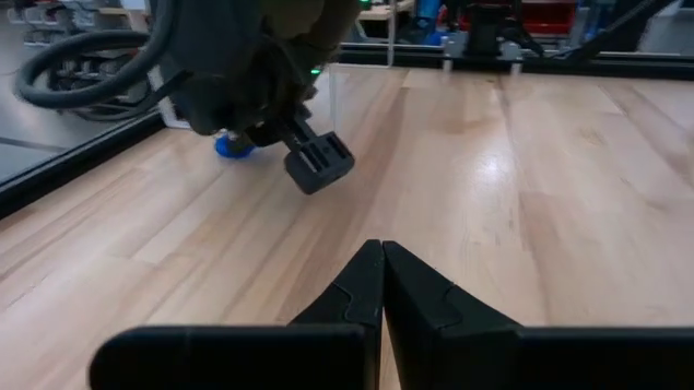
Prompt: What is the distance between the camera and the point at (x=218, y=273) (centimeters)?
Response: The camera sees the point at (x=218, y=273) at a depth of 22cm.

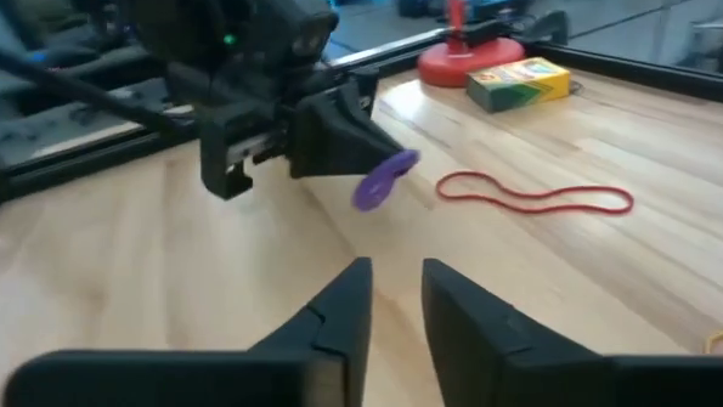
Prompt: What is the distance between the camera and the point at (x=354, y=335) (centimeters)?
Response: The camera sees the point at (x=354, y=335) at a depth of 6cm.

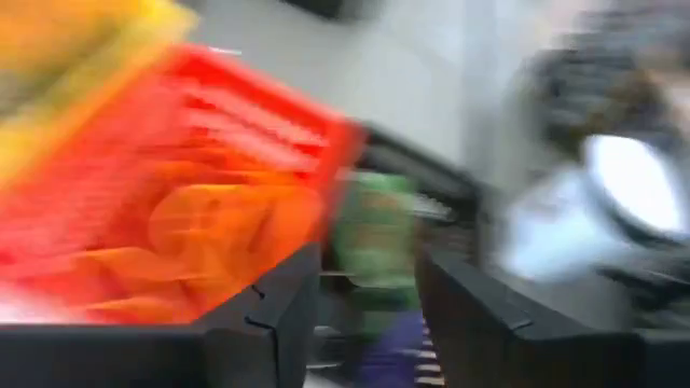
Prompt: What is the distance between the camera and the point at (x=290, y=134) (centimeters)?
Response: The camera sees the point at (x=290, y=134) at a depth of 22cm.

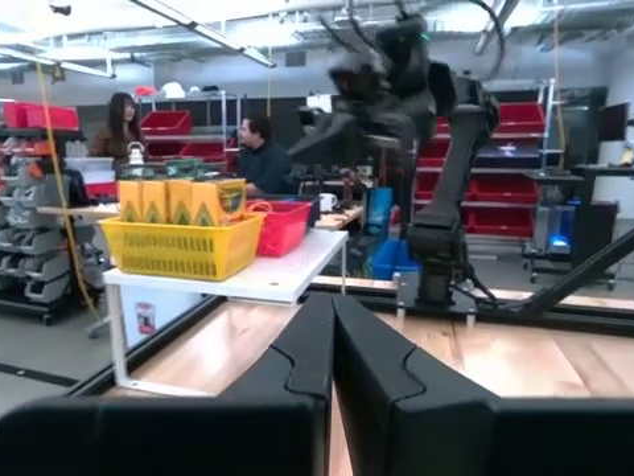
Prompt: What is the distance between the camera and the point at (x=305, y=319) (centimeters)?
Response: The camera sees the point at (x=305, y=319) at a depth of 9cm.

